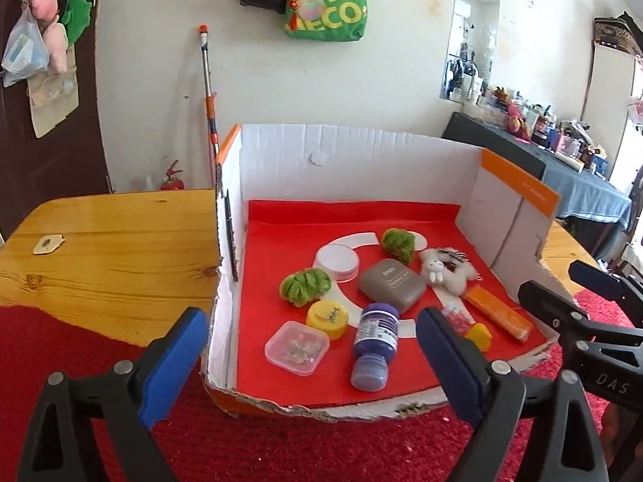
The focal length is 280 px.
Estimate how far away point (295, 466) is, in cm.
11.3
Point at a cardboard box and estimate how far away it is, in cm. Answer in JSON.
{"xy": [505, 215], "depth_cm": 24.3}
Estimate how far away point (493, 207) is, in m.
0.263
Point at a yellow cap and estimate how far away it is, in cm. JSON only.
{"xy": [327, 315], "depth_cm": 18.6}
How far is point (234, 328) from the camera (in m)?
0.185
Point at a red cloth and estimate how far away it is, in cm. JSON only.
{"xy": [229, 461], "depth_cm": 11.0}
